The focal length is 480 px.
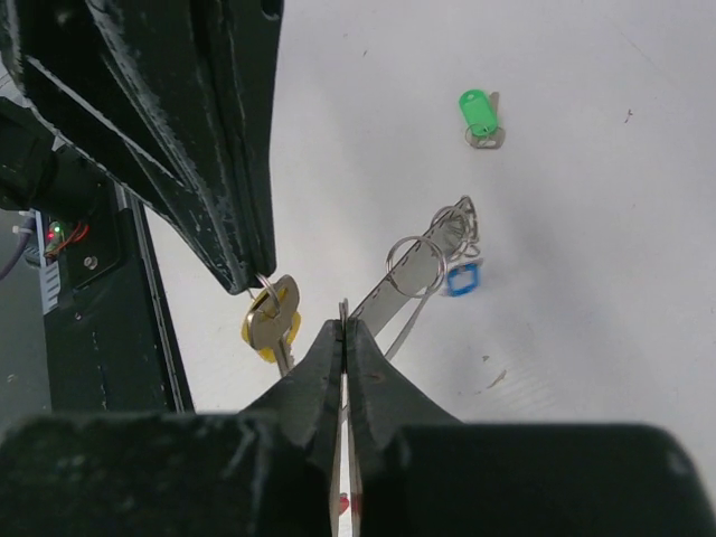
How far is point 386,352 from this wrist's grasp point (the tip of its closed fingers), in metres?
0.219

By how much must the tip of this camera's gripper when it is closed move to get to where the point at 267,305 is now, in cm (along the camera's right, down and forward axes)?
(-2.5, -0.7, 0.5)

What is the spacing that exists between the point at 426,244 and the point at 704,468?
0.234 meters

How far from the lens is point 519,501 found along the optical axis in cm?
3.0

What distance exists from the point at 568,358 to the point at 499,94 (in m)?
0.218

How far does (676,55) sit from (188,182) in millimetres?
386

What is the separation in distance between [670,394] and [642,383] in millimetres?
16

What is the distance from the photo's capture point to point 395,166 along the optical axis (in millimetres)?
412

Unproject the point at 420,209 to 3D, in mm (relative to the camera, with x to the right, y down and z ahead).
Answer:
(50, -47, 390)

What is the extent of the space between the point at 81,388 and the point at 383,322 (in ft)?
1.316

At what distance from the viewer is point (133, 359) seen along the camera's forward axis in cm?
44.3

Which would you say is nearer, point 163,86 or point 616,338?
point 163,86

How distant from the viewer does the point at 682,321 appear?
0.997 ft

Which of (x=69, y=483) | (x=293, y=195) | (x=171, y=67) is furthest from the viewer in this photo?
(x=293, y=195)

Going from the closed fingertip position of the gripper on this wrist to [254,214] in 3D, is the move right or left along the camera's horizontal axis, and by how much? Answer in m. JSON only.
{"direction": "left", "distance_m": 0.025}

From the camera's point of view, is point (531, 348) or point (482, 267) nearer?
point (531, 348)

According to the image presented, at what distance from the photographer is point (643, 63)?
0.364 metres

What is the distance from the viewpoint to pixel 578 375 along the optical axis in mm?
314

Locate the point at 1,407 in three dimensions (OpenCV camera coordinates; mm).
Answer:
(-367, 144, 485)

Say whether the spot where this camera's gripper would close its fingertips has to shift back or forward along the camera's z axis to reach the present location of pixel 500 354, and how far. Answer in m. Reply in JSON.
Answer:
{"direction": "forward", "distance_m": 0.186}

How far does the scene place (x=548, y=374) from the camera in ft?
1.052

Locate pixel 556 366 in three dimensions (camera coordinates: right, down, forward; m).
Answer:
(0.131, 0.065, 0.320)

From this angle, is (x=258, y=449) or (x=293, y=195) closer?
(x=258, y=449)

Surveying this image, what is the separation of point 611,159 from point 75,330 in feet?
1.658

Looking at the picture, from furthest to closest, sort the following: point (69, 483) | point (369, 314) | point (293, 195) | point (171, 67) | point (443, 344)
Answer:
point (293, 195) → point (443, 344) → point (369, 314) → point (171, 67) → point (69, 483)

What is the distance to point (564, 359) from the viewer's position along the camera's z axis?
1.049 feet

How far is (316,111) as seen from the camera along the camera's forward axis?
0.461 m
